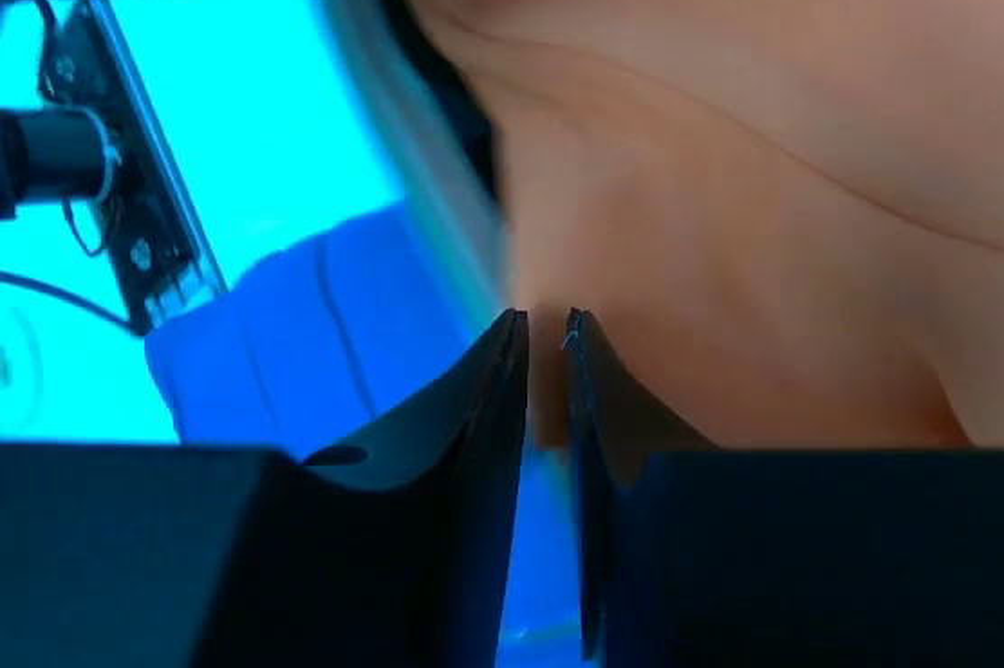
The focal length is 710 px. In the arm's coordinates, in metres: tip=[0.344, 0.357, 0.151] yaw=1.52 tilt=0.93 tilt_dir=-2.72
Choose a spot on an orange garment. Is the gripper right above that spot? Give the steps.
Orange garment: at (808, 62)
Spot straight below the gripper: (618, 303)
Error right in the image ≈ 0.042 m
Error up in the image ≈ 0.056 m
Image right, in the arm's axes = (cos(yaw), sin(yaw)) = (cos(1.52), sin(1.52)) = (0.051, 0.999)
Image up, in the arm's axes = (-sin(yaw), cos(yaw)) = (-0.999, 0.051)
Move = error right * image right + error up * image up = 0.042 * (0.051, 0.999) + 0.056 * (-0.999, 0.051) = (-0.054, 0.045) m
New position = tip + move = (0.344, 0.357) + (-0.054, 0.045) = (0.290, 0.402) m
Length of the move = sqrt((-0.054)^2 + 0.045^2) = 0.070 m
Lined up (within 0.02 m)? 0.070 >= 0.02, so no
